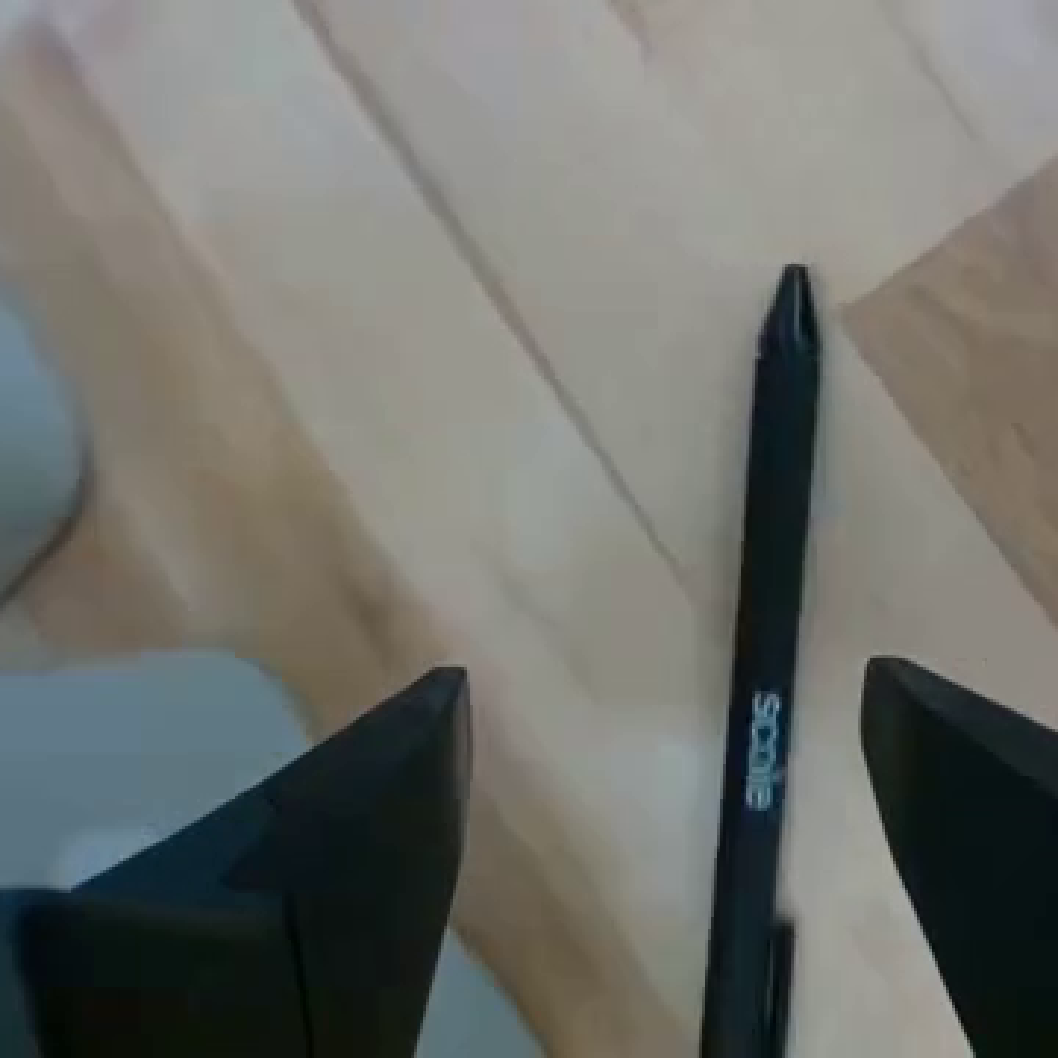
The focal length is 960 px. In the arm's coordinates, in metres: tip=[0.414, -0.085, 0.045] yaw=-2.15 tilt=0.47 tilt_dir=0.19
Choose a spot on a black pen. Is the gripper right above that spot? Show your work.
Black pen: at (750, 936)
Spot straight below the gripper: (732, 654)
Gap right in the image: about 0.003 m
Gap up in the image: about -0.046 m
Image right, in the arm's axes = (cos(yaw), sin(yaw)) = (cos(-2.15), sin(-2.15)) = (-0.547, -0.837)
Image up, in the arm's axes = (-sin(yaw), cos(yaw)) = (0.837, -0.547)
Move = gap right * image right + gap up * image up = 0.003 * (-0.547, -0.837) + (-0.046) * (0.837, -0.547) = (-0.040, 0.023) m
New position = tip + move = (0.414, -0.085) + (-0.040, 0.023) = (0.374, -0.062) m
Length of the move = sqrt((-0.040)^2 + 0.023^2) = 0.046 m
Lined up (within 0.02 m)? 0.046 >= 0.02, so no
